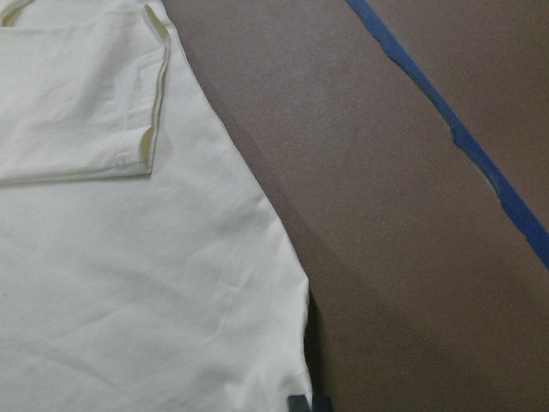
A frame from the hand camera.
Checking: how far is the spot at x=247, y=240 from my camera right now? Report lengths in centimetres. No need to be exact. 22 centimetres, roughly.
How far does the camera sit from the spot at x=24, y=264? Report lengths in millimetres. Maybe 248 millimetres.
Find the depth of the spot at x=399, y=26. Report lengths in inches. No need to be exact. It's 9 inches away.
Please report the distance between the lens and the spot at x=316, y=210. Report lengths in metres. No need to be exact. It's about 0.22 metres away.
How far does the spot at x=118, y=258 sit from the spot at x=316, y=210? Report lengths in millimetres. Around 120 millimetres, point to point.
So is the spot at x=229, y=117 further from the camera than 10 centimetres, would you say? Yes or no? Yes
